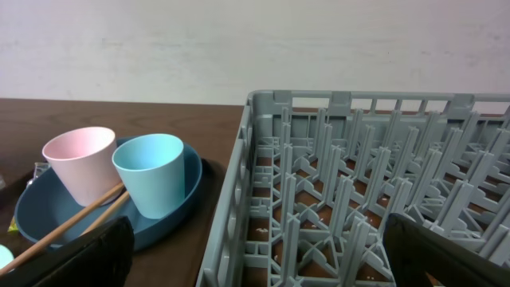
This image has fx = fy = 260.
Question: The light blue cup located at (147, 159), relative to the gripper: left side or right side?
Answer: left

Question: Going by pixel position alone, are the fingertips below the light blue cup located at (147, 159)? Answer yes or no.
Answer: Yes

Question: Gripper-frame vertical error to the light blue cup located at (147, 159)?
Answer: 78 mm down

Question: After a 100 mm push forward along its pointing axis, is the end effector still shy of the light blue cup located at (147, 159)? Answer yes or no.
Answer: Yes

